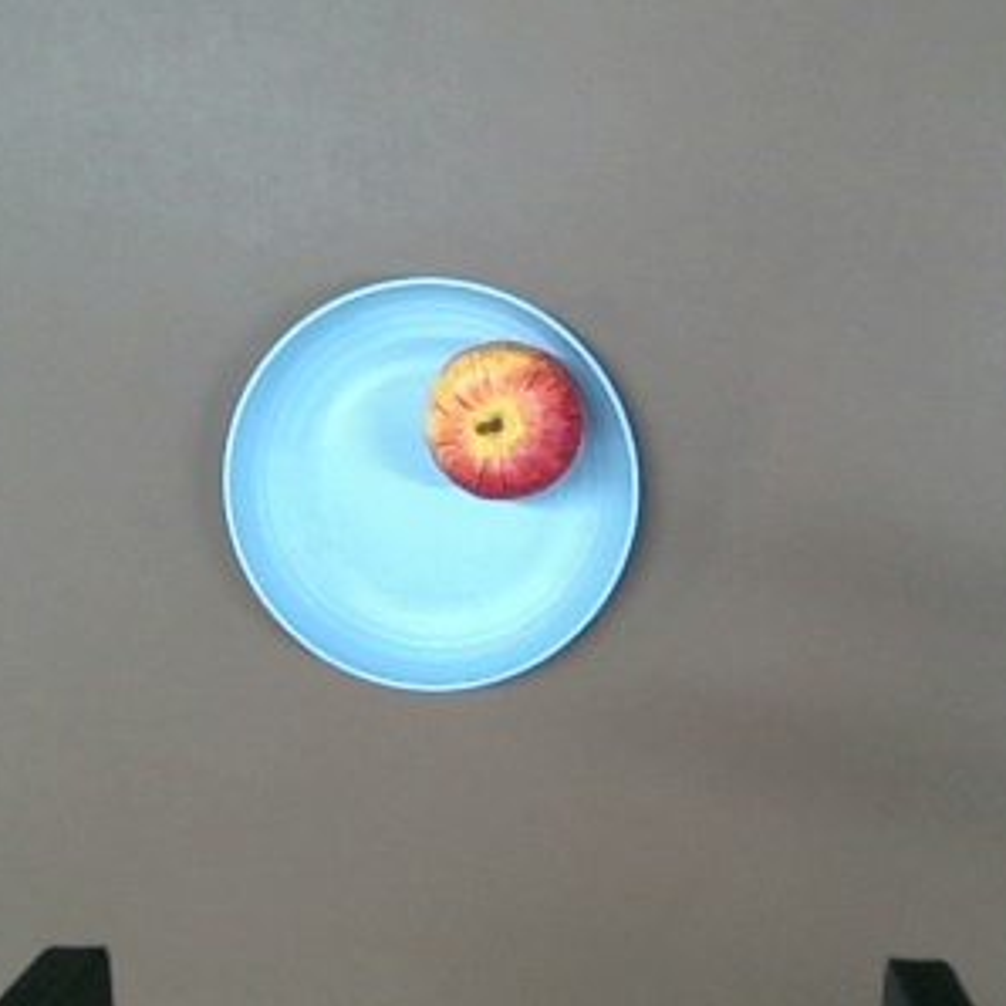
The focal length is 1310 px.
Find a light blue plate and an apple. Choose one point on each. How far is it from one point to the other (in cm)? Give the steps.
Light blue plate: at (423, 585), depth ≈ 65.6 cm
Apple: at (508, 410), depth ≈ 58.6 cm
Gap in the image plane ≈ 9.3 cm
Depth gap = 65.6 - 58.6 = 7.0 cm
Straight-line distance = √(gap in the image plane² + depth gap²) = √(9.3² + 7.0²) = 11.6 cm
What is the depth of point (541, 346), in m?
0.62
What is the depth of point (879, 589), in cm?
65.9
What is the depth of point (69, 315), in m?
0.64
